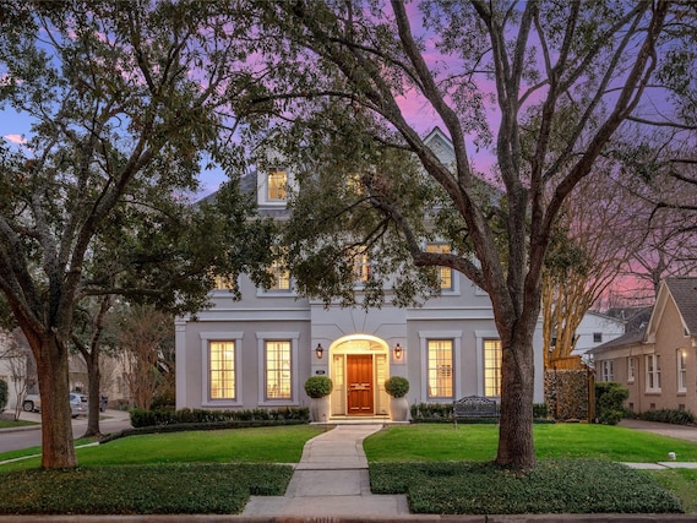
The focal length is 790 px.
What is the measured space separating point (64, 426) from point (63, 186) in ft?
16.1

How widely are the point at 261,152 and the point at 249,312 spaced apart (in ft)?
46.3

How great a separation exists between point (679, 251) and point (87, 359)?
20.2m

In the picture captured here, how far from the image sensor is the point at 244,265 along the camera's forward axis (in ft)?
54.7

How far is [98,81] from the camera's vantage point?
12.2 meters

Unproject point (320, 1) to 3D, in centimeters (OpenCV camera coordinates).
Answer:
(-42, -384, 1167)

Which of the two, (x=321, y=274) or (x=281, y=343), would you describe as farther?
(x=281, y=343)

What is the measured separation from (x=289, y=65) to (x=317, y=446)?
946 cm

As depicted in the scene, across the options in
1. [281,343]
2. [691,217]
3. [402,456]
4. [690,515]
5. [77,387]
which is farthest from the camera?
[77,387]

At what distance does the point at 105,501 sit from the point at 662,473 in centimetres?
873

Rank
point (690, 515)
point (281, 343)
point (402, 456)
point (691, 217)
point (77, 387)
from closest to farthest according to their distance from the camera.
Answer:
point (690, 515), point (691, 217), point (402, 456), point (281, 343), point (77, 387)

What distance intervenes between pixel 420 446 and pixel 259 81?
8752 mm

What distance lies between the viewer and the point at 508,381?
41.0 ft

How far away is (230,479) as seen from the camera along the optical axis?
12144mm

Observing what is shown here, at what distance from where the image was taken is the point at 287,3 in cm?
1140

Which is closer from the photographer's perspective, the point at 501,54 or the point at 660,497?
the point at 660,497

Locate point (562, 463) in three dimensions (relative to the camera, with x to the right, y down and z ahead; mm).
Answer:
(3525, 3324, 12916)

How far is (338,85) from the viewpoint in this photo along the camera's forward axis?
13450mm

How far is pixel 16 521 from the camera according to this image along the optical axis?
10140 millimetres

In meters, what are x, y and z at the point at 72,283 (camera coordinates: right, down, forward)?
(-4.74, 0.38, 13.67)

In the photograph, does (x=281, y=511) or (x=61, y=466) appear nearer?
(x=281, y=511)

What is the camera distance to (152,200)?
52.7 ft

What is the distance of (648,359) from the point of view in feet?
118
